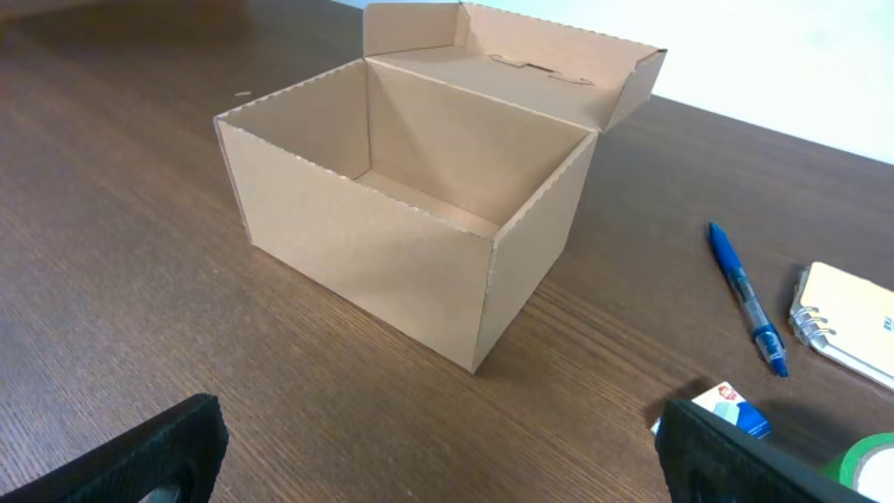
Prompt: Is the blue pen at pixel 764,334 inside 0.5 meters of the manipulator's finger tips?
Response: Yes

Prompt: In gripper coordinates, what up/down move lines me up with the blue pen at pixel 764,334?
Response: Down: 0.097 meters

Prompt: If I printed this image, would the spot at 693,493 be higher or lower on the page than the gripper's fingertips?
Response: Lower

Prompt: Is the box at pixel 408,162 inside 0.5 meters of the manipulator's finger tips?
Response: Yes

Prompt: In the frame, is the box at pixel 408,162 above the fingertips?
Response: Yes

